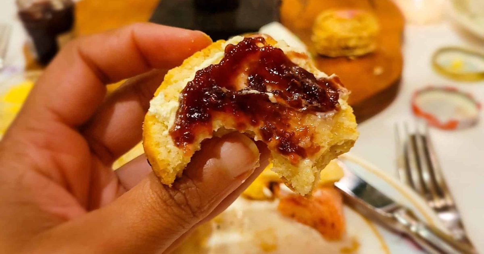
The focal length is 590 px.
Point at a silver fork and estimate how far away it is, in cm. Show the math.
Position in the image: (426, 175)
Edges: (397, 123), (469, 244)
Size in pixels = √((469 - 397)² + (244 - 123)²) = 141 px
Physical size ≈ 8.5 cm
Depth = focal length × physical size / size in pixels = 590 × 8.5 / 141 = 35.6 cm
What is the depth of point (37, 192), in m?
0.279
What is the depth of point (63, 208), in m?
0.283
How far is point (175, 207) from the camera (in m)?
0.234
